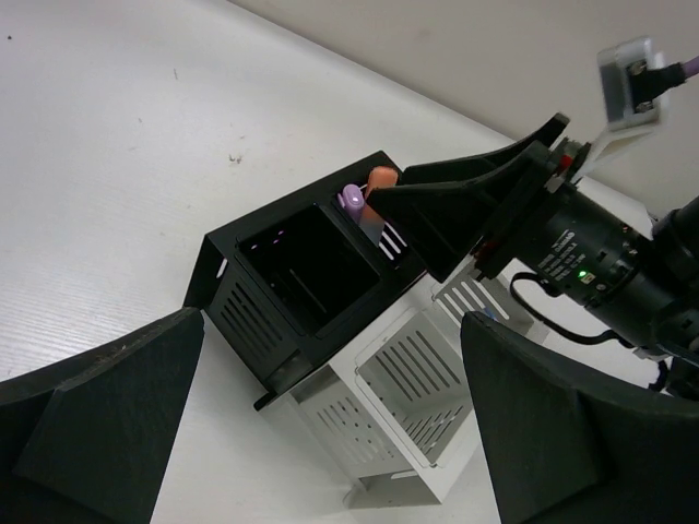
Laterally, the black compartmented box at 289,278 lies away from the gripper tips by 1.7 inches to the left.
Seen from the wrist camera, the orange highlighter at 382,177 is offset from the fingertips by 1.4 inches to the right.
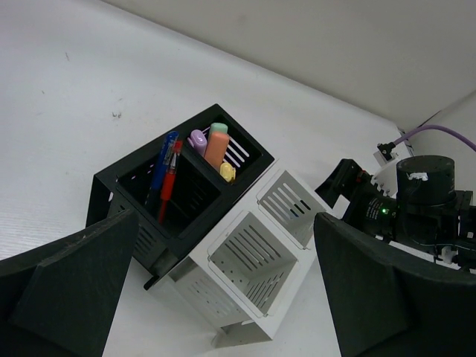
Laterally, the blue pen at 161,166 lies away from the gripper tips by 2.8 inches to the left.
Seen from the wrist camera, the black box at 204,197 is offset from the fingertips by 1.2 inches to the left.
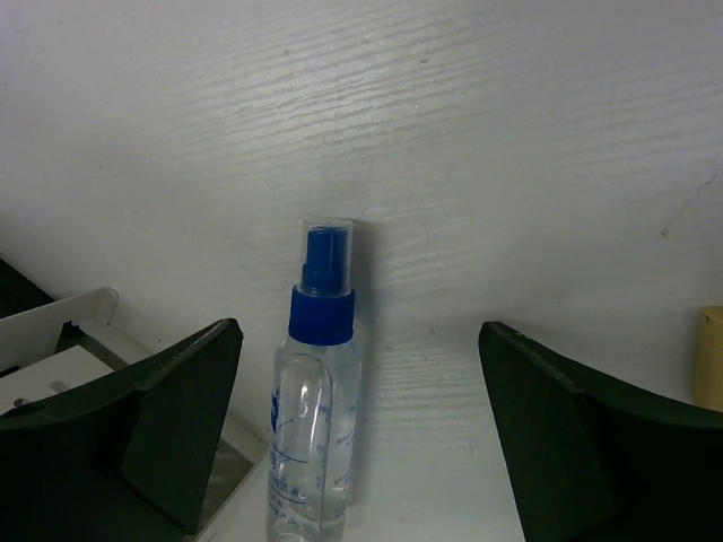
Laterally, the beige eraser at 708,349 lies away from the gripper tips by 4.0 inches to the right.
